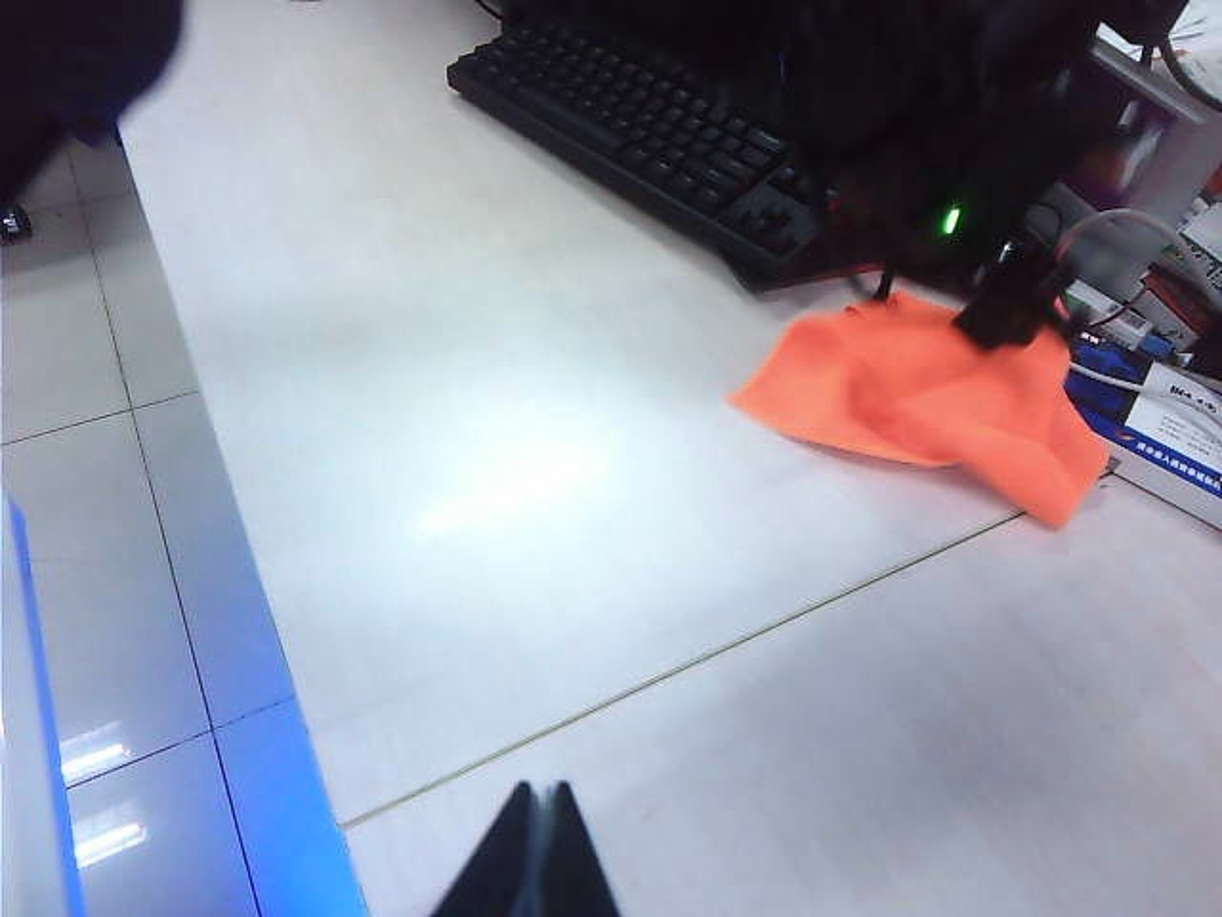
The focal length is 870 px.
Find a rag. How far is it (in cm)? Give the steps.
Location: (917, 392)
Edge pixels: (781, 338), (1104, 446)
Size in pixels = sqrt((1104 - 781)^2 + (446 - 338)^2) = 341 px
True size ≈ 21.1 cm
Depth = focal length * true size / size in pixels = 870 * 21.1 / 341 = 53.8 cm
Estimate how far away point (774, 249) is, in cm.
61.7
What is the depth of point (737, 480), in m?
0.530
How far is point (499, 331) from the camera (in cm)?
59.2
